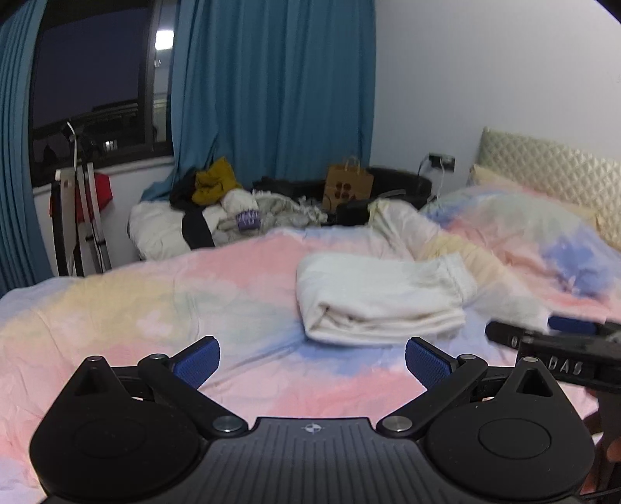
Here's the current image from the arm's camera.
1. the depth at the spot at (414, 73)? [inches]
approx. 58.7 in
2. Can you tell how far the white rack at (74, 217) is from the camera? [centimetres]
approx. 95.1 cm
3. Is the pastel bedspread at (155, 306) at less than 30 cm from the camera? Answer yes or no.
no
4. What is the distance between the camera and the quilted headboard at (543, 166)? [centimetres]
approx. 90.1 cm
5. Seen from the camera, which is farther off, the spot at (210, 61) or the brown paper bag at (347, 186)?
the brown paper bag at (347, 186)
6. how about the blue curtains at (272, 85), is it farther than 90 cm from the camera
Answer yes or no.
yes
